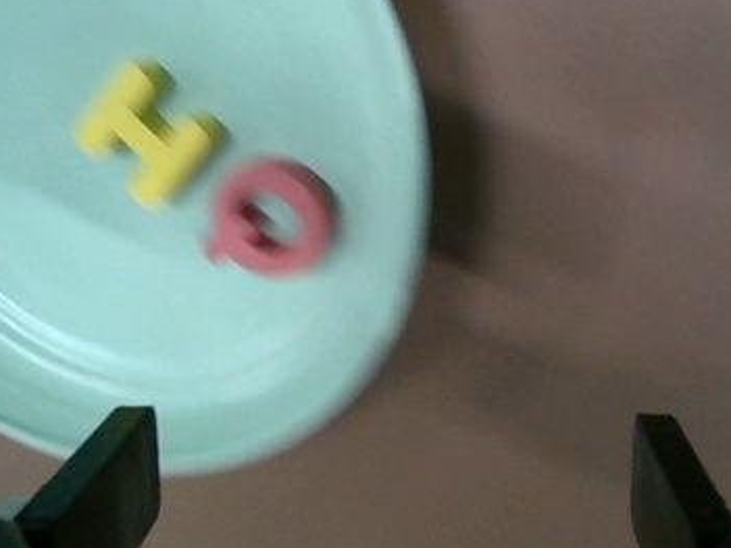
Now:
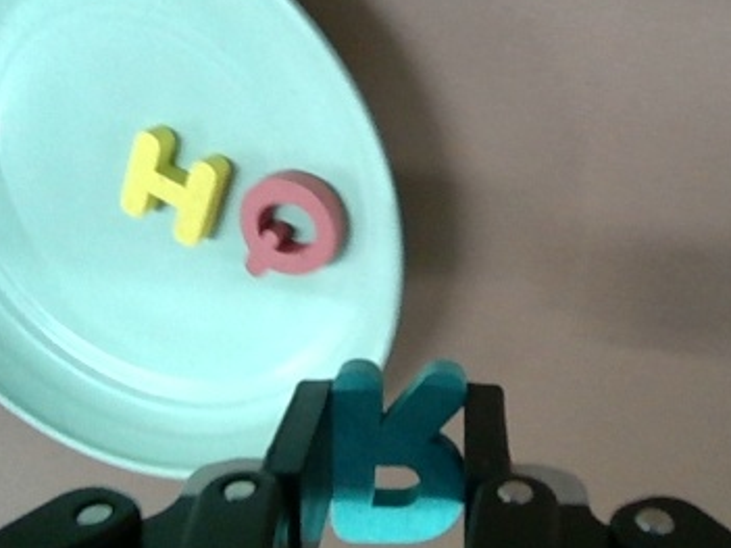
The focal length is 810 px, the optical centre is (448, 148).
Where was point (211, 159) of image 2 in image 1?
[200, 117]
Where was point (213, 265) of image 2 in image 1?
[166, 236]
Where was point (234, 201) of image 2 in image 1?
[213, 172]
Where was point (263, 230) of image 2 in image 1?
[237, 215]
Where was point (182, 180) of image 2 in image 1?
[158, 130]
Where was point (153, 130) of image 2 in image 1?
[140, 61]
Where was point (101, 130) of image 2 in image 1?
[73, 43]
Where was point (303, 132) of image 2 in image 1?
[320, 120]
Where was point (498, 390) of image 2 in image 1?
on the gripper
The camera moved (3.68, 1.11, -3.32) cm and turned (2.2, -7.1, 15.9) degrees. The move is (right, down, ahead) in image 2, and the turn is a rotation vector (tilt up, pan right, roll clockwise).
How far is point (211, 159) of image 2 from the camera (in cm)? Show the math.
In image 1: (200, 117)
Lens distortion: small
Without the rotation = (200, 117) rotated by (-2.2, 7.1, -15.9) degrees = (310, 202)
Parallax in x = 310 - 211 = 99 px
Pixels from centre = 310 - 448 = -138 px
Depth = (focal length × move right - pixels from centre × move ahead) / parallax = (810 × 3.68 - (-138) × (-3.32)) / 99 = (2980.8 - 458.16) / 99 = 2522.64 / 99 = 25.5 cm
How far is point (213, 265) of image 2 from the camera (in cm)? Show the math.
In image 1: (166, 236)
Lens distortion: small
Without the rotation = (166, 236) rotated by (-2.2, 7.1, -15.9) degrees = (309, 322)
Parallax in x = 309 - 213 = 96 px
Pixels from centre = 309 - 448 = -139 px
Depth = (focal length × move right - pixels from centre × move ahead) / parallax = (810 × 3.68 - (-139) × (-3.32)) / 96 = (2980.8 - 461.48) / 96 = 2519.32 / 96 = 26.2 cm
